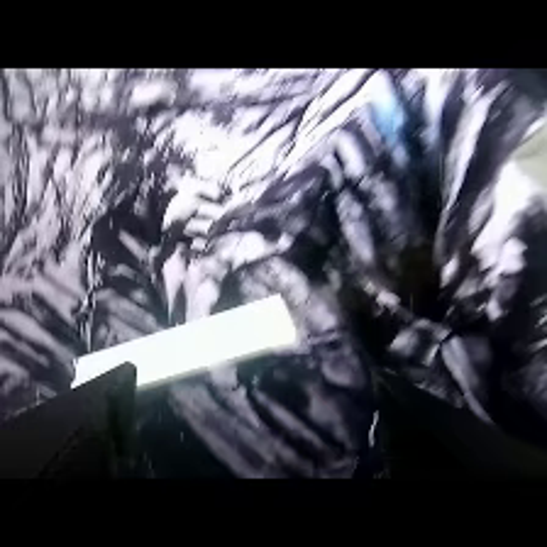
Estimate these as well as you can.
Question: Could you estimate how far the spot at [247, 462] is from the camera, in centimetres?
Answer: 46.0 cm or so.

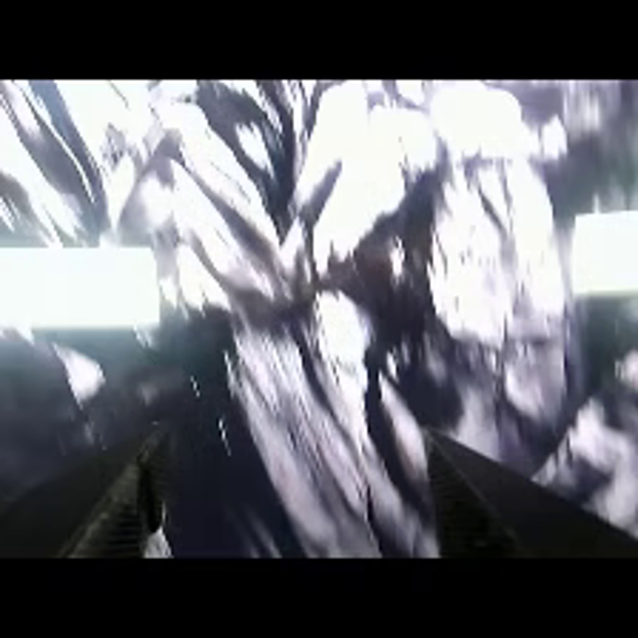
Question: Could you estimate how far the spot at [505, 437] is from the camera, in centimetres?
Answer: 32.4 cm or so.

